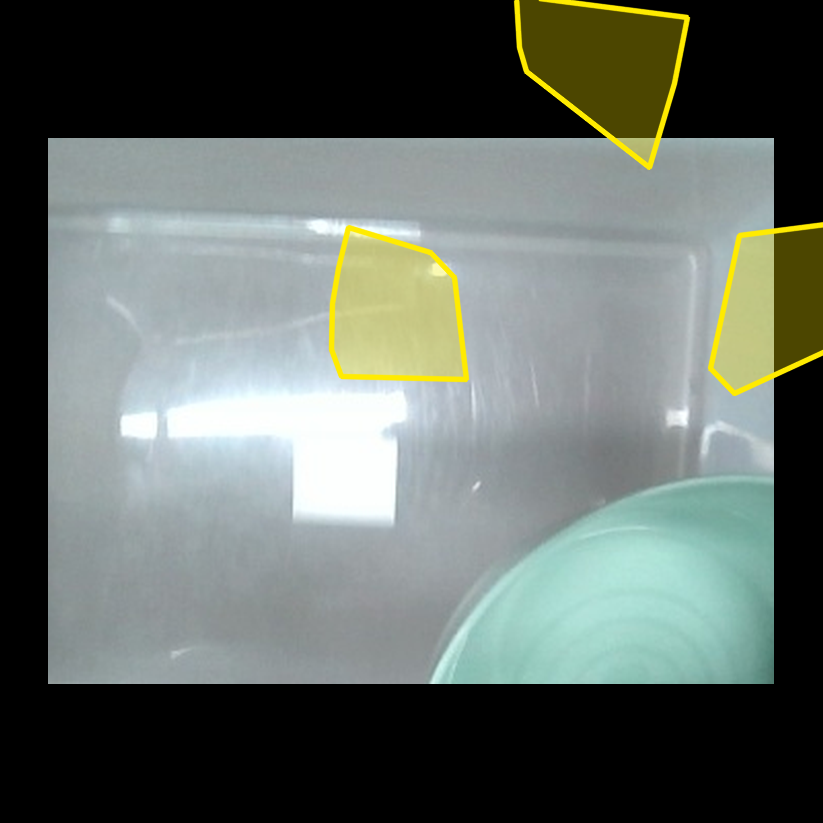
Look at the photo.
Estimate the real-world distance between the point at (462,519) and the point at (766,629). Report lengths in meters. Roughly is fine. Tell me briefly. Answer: 0.18 meters or so.
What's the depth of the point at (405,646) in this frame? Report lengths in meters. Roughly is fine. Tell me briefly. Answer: Around 0.35 meters.
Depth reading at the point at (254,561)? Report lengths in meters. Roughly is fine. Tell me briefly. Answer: Depth: 0.35 meters.
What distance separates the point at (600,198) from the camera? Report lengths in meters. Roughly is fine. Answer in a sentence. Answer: I'd say 0.31 meters.
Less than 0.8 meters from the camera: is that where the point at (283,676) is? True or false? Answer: True
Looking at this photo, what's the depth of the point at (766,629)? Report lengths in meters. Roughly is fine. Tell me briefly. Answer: 0.18 meters or so.
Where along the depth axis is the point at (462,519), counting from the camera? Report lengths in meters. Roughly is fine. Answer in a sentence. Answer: That's 0.35 meters.
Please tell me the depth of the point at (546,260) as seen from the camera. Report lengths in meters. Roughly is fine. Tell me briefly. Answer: 0.35 meters, roughly.
